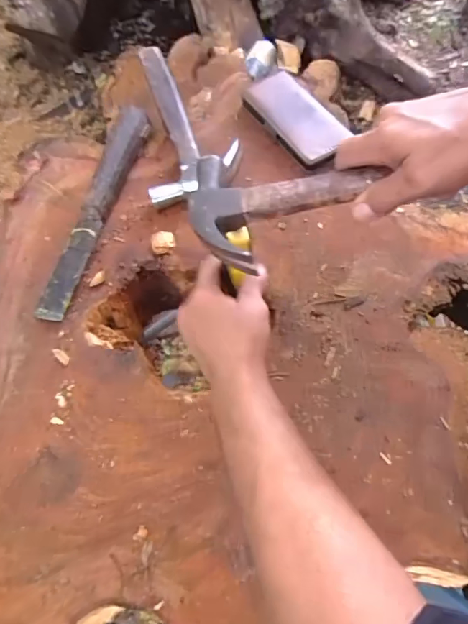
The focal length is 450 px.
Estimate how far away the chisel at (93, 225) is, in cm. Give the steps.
Opposite edges: (140, 108), (43, 319)
Physical size ≈ 29.0 cm
Size in pixels = √((140 - 43)² + (319 - 108)²) = 232 px
Depth = focal length · physical size / size in pixels = 450 · 29.0 / 232 = 56.2 cm
